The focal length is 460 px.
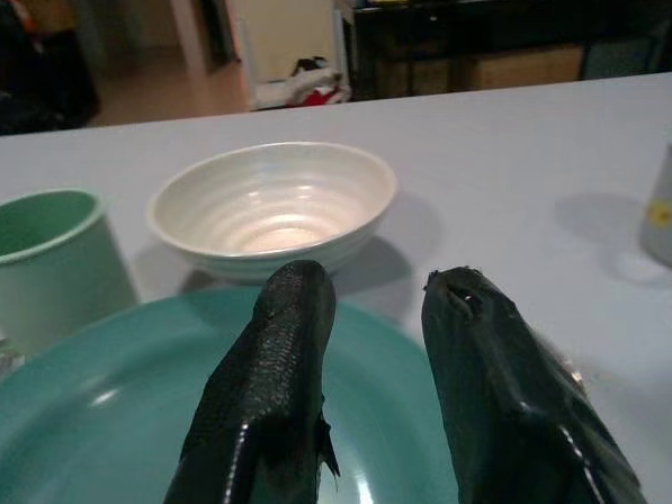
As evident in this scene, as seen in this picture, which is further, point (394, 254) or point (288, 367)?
point (394, 254)

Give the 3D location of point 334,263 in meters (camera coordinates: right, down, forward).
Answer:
(-0.001, 0.007, 0.272)

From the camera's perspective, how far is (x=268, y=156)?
35.5cm

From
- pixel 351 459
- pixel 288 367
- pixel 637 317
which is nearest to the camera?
pixel 288 367

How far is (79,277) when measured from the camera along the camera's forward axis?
0.248 meters

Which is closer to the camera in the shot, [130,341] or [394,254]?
[130,341]

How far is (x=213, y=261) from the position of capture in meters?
0.247

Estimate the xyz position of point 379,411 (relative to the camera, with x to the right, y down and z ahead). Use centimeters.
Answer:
(2.0, 7.1, 20.5)

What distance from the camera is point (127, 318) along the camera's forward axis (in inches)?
9.75

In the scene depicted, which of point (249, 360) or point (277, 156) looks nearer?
point (249, 360)

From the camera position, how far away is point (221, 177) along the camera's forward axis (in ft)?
1.125

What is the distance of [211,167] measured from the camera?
340mm

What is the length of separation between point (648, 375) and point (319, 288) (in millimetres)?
232

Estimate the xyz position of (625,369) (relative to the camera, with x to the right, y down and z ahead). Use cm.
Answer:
(15.4, 6.3, 24.0)

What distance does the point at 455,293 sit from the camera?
0.262 ft

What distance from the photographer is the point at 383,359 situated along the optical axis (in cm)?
21.9

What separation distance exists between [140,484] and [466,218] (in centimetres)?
28.5

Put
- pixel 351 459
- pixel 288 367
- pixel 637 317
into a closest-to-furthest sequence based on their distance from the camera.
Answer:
pixel 288 367
pixel 351 459
pixel 637 317

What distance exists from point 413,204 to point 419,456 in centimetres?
24.3

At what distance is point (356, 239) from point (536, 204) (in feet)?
0.652

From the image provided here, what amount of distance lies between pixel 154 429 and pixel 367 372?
0.104 metres

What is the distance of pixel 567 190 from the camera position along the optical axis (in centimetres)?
39.2

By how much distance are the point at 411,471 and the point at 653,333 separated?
0.571 feet
